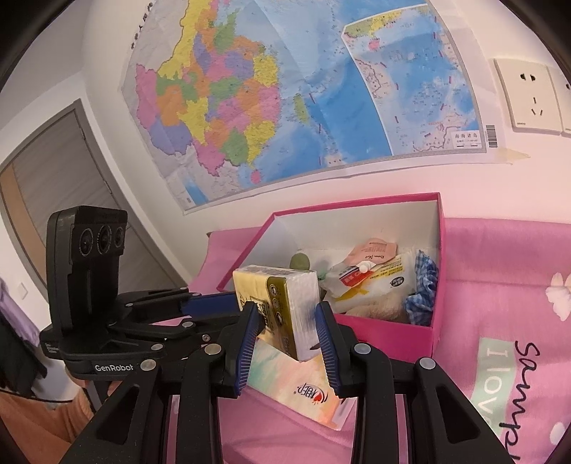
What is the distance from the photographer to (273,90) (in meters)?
0.273

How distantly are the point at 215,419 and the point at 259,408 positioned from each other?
0.224 meters

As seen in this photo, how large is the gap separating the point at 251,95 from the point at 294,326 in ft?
1.176

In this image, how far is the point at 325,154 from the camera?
1.017 feet

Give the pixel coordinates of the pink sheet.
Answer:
(506, 271)

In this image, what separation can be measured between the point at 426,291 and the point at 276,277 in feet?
0.402

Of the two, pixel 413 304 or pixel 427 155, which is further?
pixel 427 155

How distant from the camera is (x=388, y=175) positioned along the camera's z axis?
0.275 meters

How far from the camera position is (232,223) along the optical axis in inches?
24.46

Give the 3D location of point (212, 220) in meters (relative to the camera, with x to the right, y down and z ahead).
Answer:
(-0.245, -0.101, 0.685)

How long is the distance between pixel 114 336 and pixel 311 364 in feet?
0.551

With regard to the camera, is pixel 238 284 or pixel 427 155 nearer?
pixel 238 284

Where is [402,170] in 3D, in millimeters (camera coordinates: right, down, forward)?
(157, -110, 255)

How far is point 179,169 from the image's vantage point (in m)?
0.600

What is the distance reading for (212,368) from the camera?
0.228 ft

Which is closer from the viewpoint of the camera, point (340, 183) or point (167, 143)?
point (340, 183)

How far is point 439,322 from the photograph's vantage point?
0.171 metres

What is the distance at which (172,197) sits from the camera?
2.555 ft
